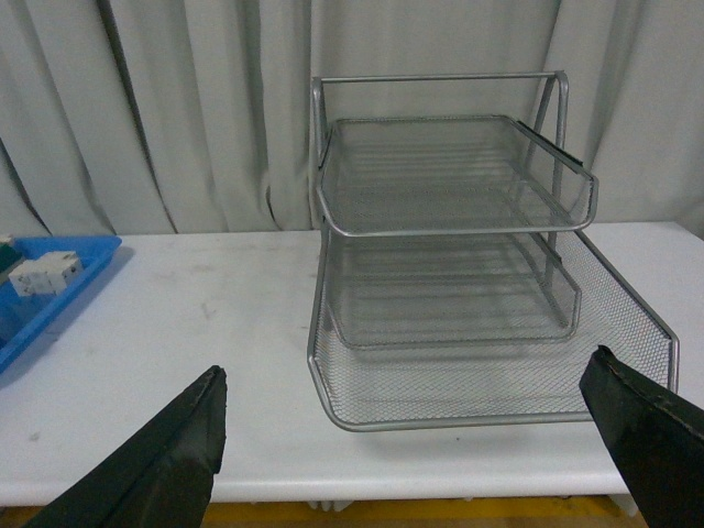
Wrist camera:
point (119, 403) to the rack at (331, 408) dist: 27.5 cm.
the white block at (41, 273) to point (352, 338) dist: 43.2 cm.
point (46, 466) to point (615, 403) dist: 45.5 cm.
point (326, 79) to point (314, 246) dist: 24.5 cm.
